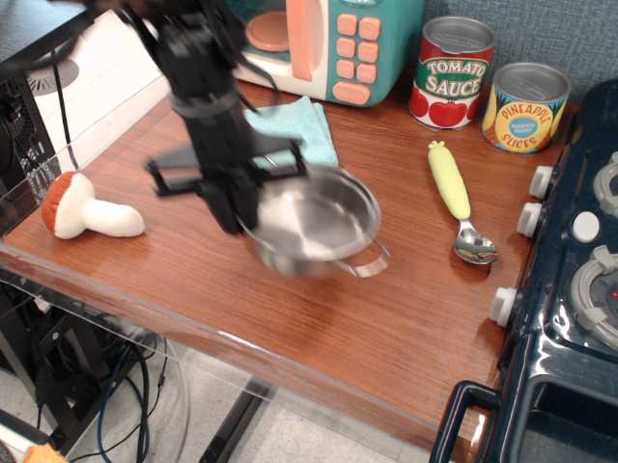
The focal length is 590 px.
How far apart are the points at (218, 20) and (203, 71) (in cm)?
2.9
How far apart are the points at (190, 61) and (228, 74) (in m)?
0.026
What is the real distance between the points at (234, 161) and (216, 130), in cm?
2.5
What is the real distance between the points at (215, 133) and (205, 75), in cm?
4.0
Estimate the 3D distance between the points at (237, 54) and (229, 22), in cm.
1.9
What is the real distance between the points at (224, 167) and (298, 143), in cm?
4.9
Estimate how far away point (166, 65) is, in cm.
31.7
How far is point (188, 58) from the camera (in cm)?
31.2
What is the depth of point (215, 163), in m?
0.364
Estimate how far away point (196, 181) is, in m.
0.384
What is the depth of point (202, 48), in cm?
30.6
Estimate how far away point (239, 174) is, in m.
0.383
